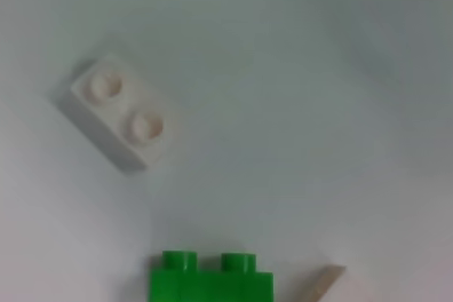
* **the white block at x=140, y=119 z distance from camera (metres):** 0.19
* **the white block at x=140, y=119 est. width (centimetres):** 2
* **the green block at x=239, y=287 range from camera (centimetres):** 18
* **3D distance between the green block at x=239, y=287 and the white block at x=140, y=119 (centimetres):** 5
